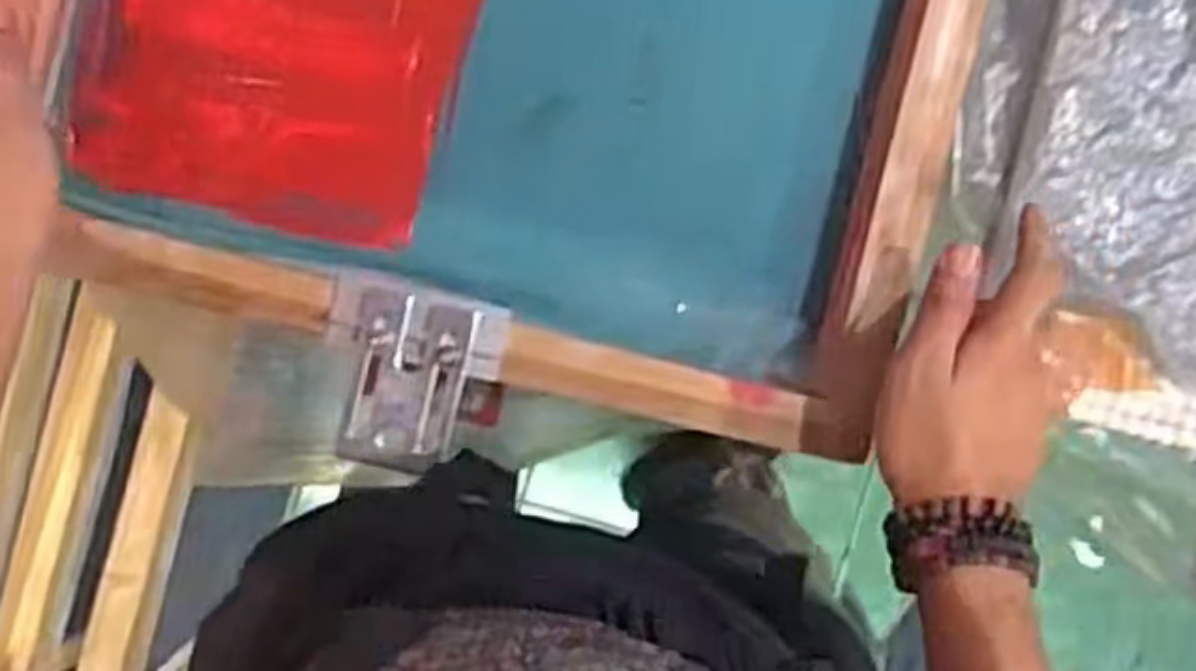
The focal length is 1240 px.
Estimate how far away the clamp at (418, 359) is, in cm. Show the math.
Edges: (415, 284), (415, 474)
True size ≈ 8.9 cm
Size in the image = 474 − 284 = 190 px
Depth = focal length × true size / size in the image = 1240 × 8.9 / 190 = 58.1 cm
